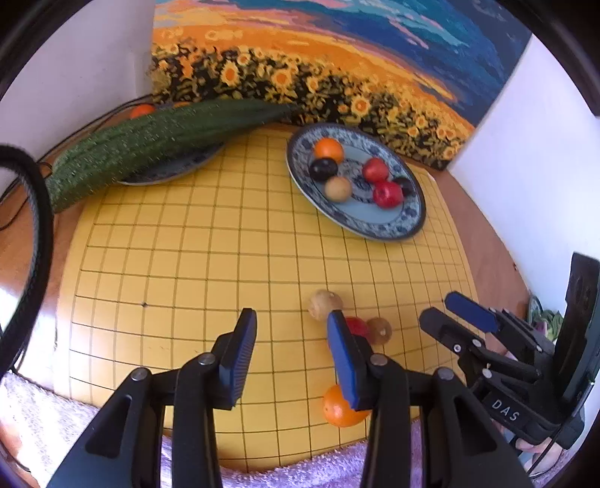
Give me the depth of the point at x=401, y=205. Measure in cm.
around 24.5 centimetres
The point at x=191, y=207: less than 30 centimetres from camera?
yes
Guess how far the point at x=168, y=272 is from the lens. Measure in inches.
around 6.2 inches
